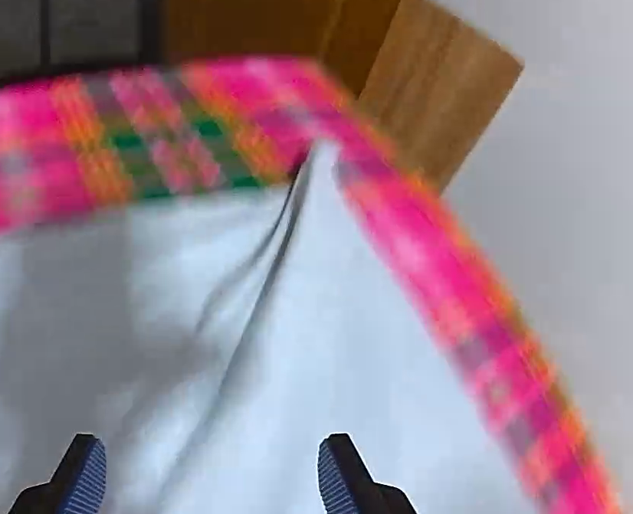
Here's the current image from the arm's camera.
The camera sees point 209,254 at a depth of 320 mm.
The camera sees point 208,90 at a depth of 459 mm.
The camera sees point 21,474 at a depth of 193 mm.
